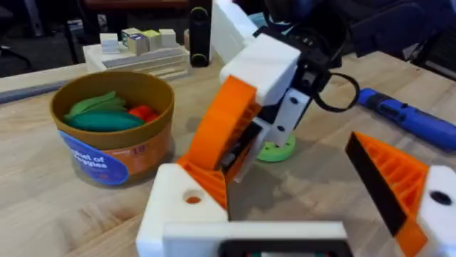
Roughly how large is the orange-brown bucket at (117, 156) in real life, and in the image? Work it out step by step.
True size ≈ 15.4 cm
Edge pixels: (112, 71), (112, 184)
Size in the image = 184 - 71 = 113 px
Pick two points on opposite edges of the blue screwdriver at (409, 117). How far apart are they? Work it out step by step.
True size ≈ 4.2 cm
Edge pixels: (404, 128), (414, 108)
Size in the image = sqrt((414 - 404)^2 + (128 - 108)^2) = 22 px
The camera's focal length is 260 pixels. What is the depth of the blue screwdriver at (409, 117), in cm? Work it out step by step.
Depth = focal length * true size / size in the image = 260 * 4.2 / 22 = 49.6 cm
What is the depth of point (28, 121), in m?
0.405
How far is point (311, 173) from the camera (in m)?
0.392
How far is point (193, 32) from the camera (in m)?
0.319
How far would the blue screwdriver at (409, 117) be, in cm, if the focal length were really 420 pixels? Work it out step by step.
Depth = focal length * true size / size in the image = 420 * 4.2 / 22 = 80.2 cm
